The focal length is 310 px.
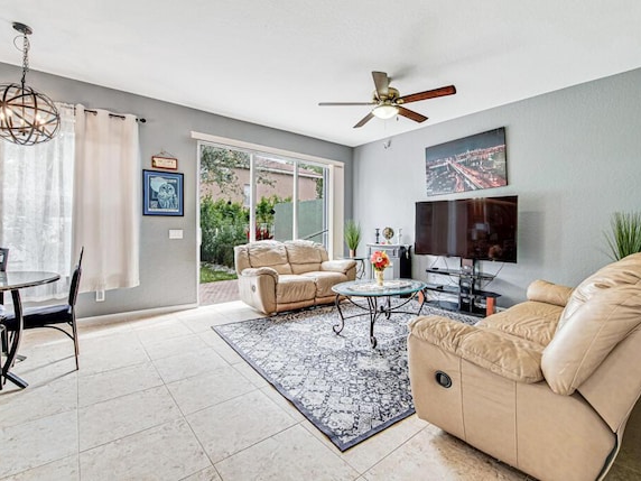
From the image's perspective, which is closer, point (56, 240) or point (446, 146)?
point (56, 240)

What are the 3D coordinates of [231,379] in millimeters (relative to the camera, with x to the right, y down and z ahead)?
(-652, 1019, 2272)

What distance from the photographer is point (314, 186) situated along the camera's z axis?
5.76m

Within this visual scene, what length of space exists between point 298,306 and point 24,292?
9.21 feet

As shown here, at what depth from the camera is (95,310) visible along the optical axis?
3584mm

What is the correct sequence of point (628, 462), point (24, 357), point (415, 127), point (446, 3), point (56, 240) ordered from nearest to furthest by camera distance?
1. point (628, 462)
2. point (446, 3)
3. point (24, 357)
4. point (56, 240)
5. point (415, 127)

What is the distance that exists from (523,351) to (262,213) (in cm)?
420

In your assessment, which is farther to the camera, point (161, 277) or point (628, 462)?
point (161, 277)

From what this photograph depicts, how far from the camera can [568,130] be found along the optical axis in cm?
346

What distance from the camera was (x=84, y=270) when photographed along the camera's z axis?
3.39 meters

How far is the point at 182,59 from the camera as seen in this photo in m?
2.99

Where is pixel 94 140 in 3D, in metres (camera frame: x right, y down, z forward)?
(-2.51, -1.11, 3.46)

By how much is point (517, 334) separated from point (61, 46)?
14.4 feet

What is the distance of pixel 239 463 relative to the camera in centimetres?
146

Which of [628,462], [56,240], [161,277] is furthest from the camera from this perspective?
[161,277]

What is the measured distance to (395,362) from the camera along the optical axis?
97.9 inches

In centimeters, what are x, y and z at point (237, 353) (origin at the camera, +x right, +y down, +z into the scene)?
(-73, 100, 273)

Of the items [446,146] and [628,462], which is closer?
[628,462]

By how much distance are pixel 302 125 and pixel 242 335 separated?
3.28 metres

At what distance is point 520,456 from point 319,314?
2.67 m

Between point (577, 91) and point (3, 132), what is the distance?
562 cm

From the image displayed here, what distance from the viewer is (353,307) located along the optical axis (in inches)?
162

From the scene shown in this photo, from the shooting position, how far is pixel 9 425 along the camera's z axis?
174cm
